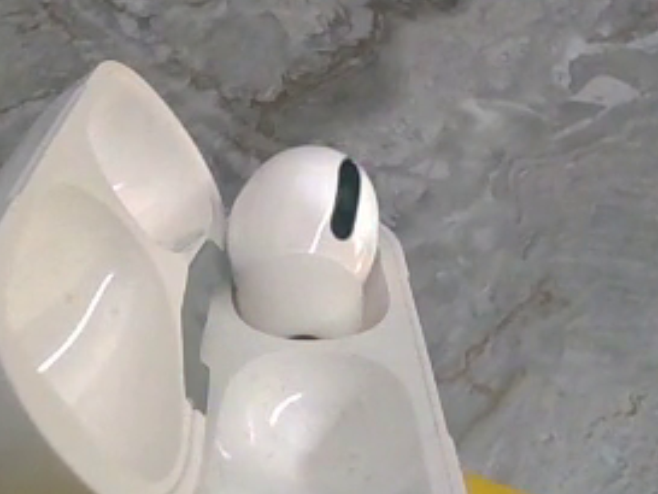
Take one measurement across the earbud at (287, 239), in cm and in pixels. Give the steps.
Actual size ≈ 1.2 cm
Edges: (227, 236), (376, 245)
Apparent size = √((376 - 227)² + (245 - 236)²) = 149 px
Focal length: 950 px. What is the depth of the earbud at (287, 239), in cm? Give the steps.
Distance from the camera = focal length × actual size / apparent size = 950 × 1.2 / 149 = 7.7 cm
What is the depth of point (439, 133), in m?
0.403
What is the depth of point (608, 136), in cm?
41.9
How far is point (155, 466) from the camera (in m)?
0.060
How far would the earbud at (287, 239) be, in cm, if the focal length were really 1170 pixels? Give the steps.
Distance from the camera = focal length × actual size / apparent size = 1170 × 1.2 / 149 = 9.4 cm
